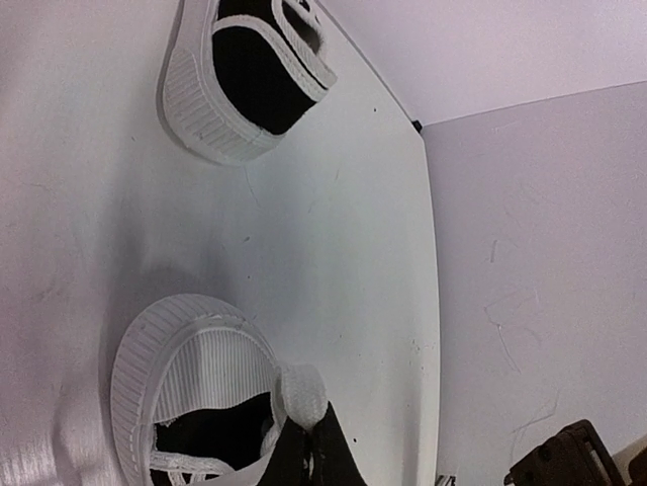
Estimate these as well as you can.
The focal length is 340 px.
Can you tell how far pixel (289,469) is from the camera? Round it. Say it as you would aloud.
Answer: Six centimetres
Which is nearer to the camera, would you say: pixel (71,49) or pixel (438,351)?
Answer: Pixel (71,49)
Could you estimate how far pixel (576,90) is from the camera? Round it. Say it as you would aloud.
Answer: Fifty-three centimetres
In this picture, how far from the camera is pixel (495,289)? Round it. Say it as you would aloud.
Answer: Fifty-seven centimetres
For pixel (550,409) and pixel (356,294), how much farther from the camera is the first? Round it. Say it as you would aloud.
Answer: Thirteen centimetres
